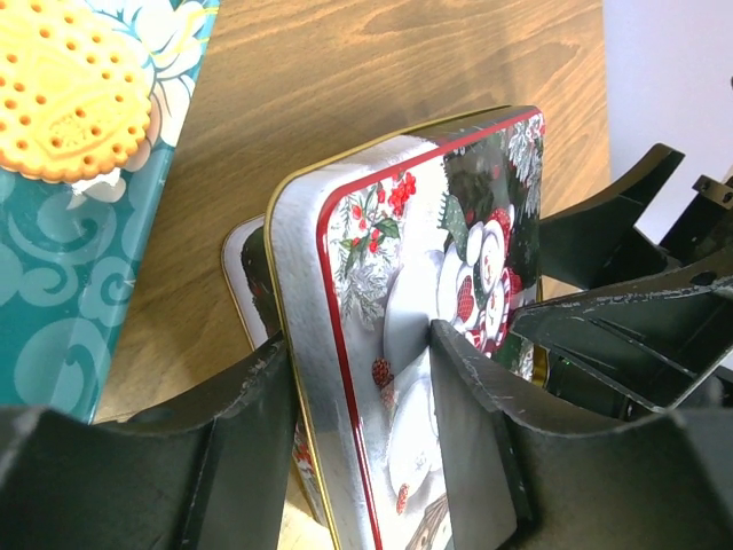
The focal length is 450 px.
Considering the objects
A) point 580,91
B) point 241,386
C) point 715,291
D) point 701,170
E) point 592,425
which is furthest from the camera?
point 701,170

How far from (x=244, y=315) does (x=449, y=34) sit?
21.0cm

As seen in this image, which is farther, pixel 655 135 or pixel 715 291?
pixel 655 135

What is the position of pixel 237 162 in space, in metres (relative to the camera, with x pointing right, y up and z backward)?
(-0.052, 0.042, -0.174)

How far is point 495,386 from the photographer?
0.295 ft

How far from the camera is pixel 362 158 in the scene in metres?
0.122

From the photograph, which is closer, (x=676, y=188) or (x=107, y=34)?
(x=107, y=34)

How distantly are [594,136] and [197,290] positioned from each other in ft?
1.613

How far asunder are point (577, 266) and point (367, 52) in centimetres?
17.8

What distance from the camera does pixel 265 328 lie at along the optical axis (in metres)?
0.162

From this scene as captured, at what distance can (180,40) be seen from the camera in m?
0.143

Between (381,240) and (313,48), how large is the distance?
11.9 centimetres

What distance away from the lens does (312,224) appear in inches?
4.00

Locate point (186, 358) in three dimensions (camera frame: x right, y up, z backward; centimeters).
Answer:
(-6.9, -3.3, -16.7)

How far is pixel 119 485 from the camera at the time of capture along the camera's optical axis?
0.047m

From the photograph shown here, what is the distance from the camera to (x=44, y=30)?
114 millimetres

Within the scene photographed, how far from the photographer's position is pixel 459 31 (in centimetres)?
27.9

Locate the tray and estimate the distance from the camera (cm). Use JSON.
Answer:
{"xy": [57, 287], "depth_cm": 13.0}
